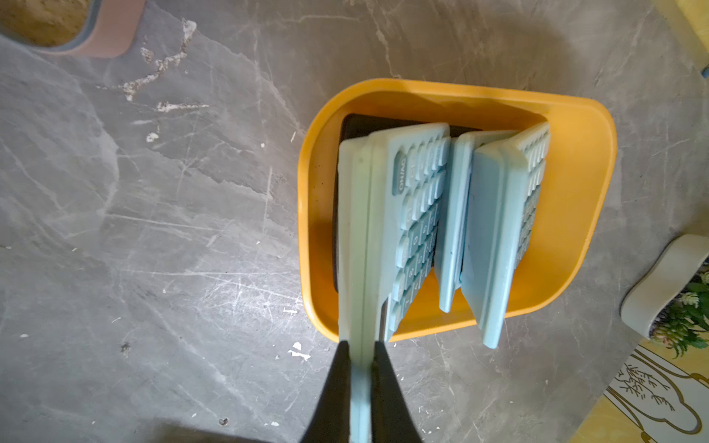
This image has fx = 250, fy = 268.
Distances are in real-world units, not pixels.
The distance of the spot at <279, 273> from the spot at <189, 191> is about 92 mm.
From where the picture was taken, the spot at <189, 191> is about 179 mm away.
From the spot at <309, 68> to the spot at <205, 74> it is 68 mm.
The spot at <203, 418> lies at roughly 240 mm from the camera.
